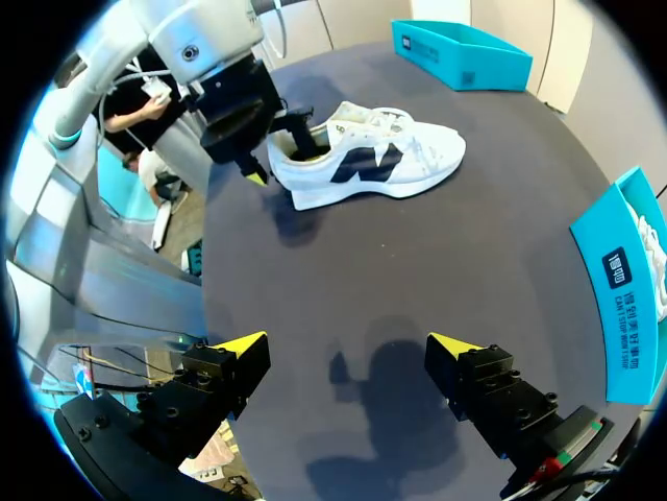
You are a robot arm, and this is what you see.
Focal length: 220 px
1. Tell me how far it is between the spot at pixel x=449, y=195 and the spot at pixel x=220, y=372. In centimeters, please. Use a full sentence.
The segment joining the spot at pixel x=449, y=195 and the spot at pixel x=220, y=372 has a length of 33.1 cm.
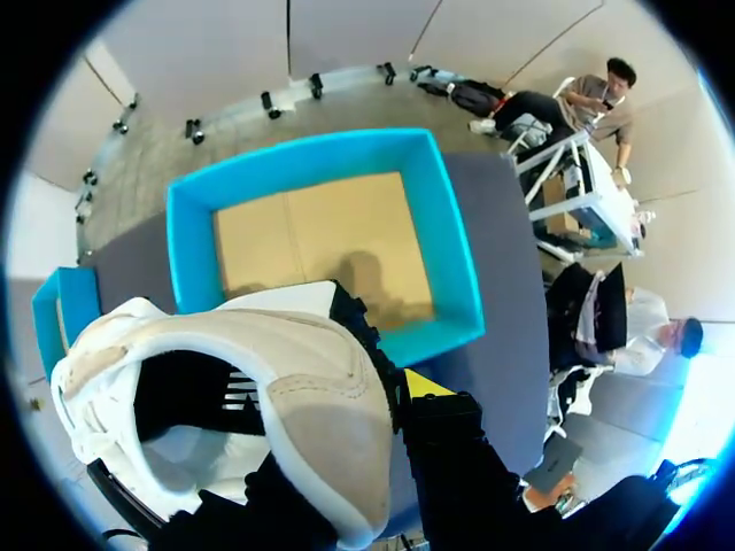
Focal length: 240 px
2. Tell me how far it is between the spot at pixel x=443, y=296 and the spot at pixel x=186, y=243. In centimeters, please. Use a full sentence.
The segment joining the spot at pixel x=443, y=296 and the spot at pixel x=186, y=243 has a length of 39.9 cm.
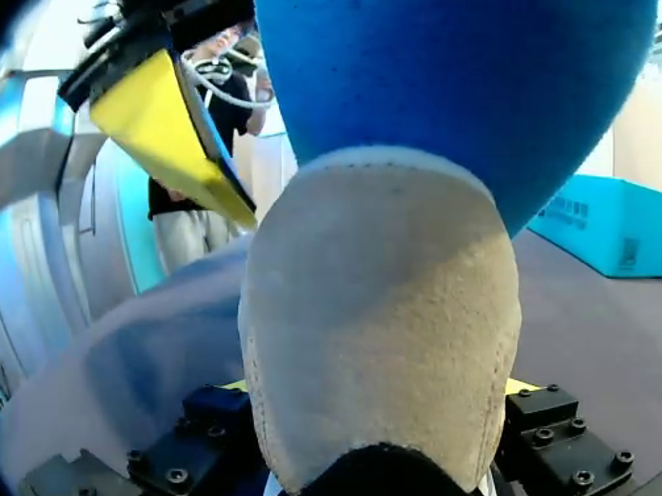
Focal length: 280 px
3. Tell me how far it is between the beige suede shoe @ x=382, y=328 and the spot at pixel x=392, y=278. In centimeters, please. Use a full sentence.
The segment joining the beige suede shoe @ x=382, y=328 and the spot at pixel x=392, y=278 has a length of 1.0 cm.
